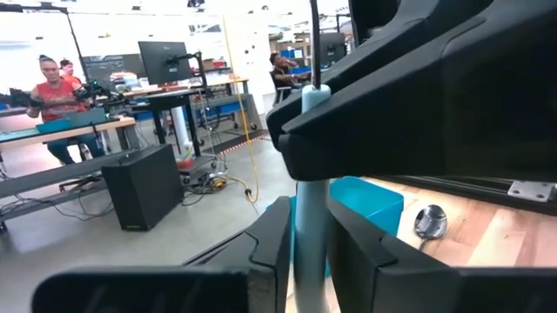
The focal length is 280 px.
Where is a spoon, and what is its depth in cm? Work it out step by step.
Location: (430, 223)
Edge pixels: (416, 233), (445, 213)
Size in pixels = sqrt((445 - 416)^2 + (233 - 213)^2) = 35 px
True size: about 5.5 cm
Depth = focal length * true size / size in pixels = 280 * 5.5 / 35 = 44.0 cm
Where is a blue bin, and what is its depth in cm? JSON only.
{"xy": [58, 125], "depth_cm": 222.9}
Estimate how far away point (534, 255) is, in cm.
36.5
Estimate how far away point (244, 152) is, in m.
3.926
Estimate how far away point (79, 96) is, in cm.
270.8
